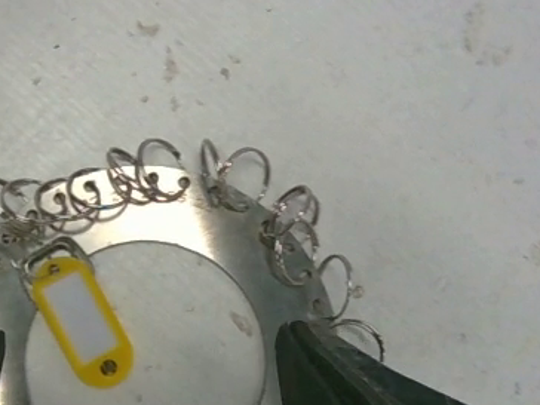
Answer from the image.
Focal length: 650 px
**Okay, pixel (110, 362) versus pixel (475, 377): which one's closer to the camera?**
pixel (110, 362)

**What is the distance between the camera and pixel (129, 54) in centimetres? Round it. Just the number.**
24

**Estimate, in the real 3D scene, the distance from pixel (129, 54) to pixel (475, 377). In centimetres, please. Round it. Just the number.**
18

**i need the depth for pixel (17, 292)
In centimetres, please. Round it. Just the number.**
21

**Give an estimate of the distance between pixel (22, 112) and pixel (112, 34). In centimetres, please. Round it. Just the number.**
4

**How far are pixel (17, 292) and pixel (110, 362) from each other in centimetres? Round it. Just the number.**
4

